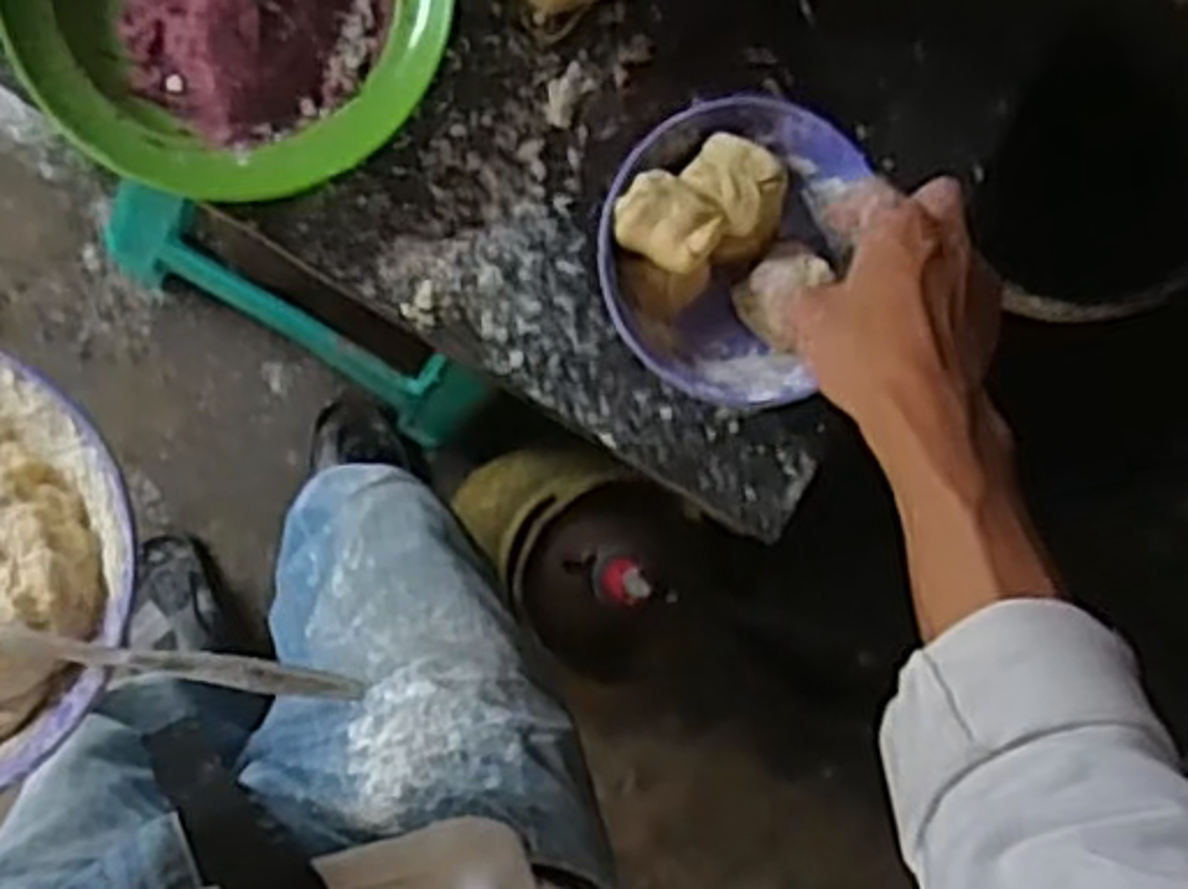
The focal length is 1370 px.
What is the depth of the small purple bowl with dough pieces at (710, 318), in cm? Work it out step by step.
Edges: (765, 95), (685, 395)
True size ≈ 15.4 cm
Apparent size = sqrt((765 - 685)^2 + (395 - 95)^2) = 310 px
Distance from the camera = focal length * true size / apparent size = 1370 * 15.4 / 310 = 68.1 cm
